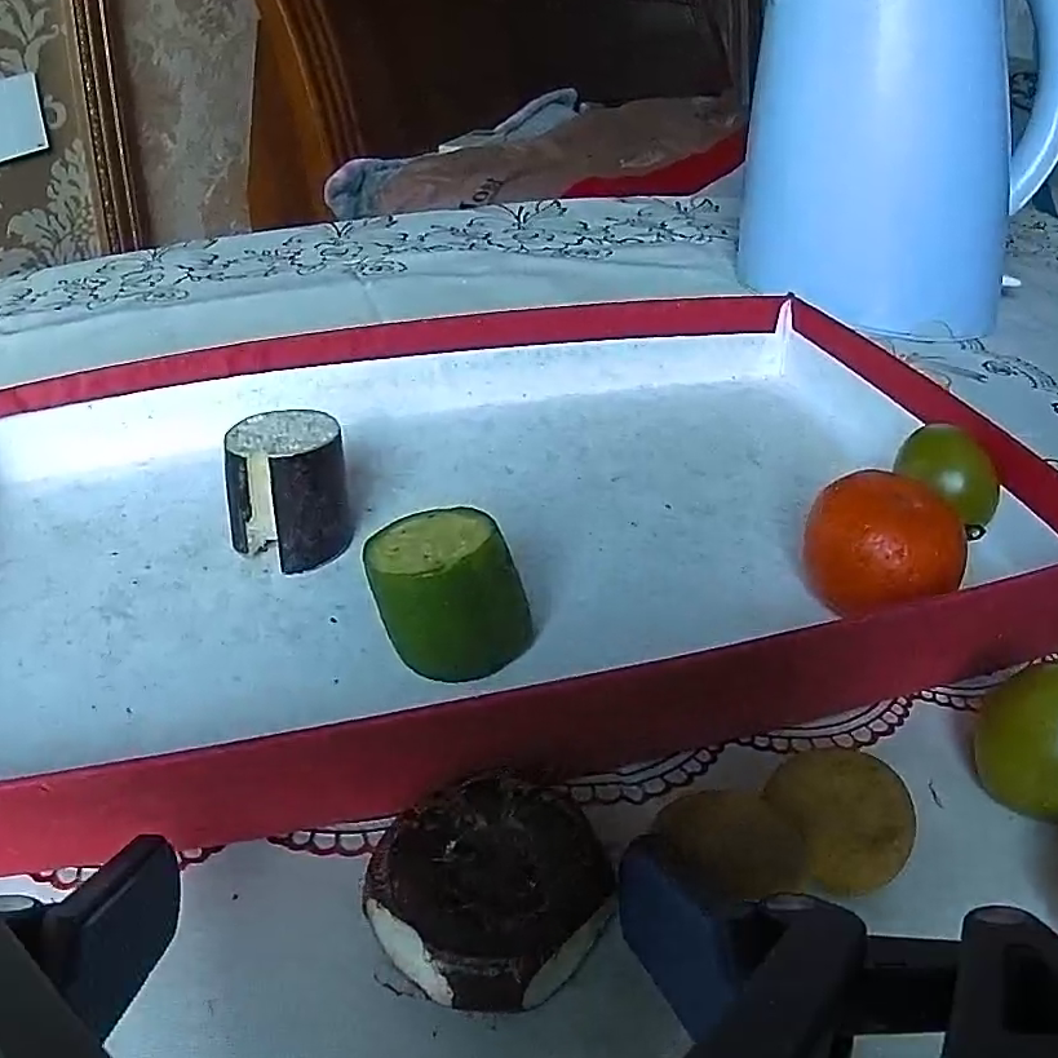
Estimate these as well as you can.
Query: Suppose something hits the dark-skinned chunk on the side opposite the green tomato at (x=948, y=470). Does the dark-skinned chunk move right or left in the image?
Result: right
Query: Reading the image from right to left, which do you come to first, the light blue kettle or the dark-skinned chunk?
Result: the light blue kettle
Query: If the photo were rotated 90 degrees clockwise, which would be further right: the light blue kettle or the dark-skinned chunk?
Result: the light blue kettle
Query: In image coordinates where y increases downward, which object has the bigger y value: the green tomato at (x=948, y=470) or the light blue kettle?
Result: the green tomato
